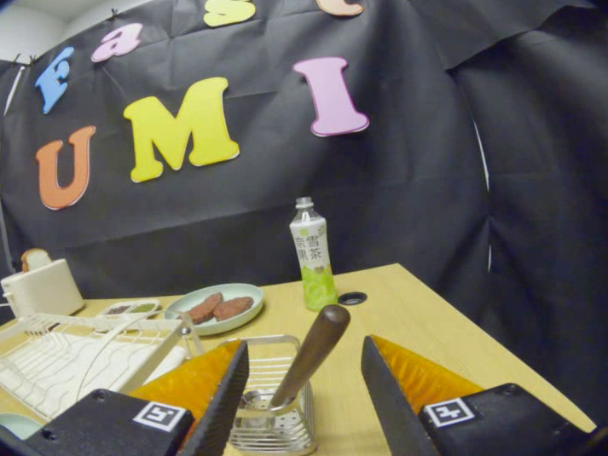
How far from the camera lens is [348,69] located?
0.683 metres

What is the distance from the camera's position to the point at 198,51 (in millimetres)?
667

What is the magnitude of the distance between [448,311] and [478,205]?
0.541m

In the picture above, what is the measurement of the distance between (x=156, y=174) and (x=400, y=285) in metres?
0.727

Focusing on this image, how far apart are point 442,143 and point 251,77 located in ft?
2.000

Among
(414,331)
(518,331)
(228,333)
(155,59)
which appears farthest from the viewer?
(155,59)

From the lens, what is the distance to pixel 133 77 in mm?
653

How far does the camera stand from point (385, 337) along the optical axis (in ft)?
1.025

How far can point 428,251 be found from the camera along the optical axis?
75.2 centimetres

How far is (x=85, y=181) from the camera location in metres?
0.685

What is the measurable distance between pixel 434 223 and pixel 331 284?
18.12 inches

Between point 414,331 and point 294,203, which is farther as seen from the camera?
point 294,203

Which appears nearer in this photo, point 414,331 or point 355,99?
point 414,331

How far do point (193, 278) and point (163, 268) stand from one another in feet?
0.335

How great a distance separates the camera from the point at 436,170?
71.8 cm

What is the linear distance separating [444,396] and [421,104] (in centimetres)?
84.8

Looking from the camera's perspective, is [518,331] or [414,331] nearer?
[414,331]

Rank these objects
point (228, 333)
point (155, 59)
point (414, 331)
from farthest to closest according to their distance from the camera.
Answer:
point (155, 59)
point (228, 333)
point (414, 331)

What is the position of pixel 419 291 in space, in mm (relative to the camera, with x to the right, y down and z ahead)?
(197, 123, 430)

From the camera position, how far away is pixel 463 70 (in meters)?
0.586

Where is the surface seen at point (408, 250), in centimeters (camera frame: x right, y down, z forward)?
(30.1, 7.3, 75.7)

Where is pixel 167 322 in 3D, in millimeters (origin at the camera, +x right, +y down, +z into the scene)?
(-177, 139, 304)

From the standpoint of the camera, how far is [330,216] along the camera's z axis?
0.750m
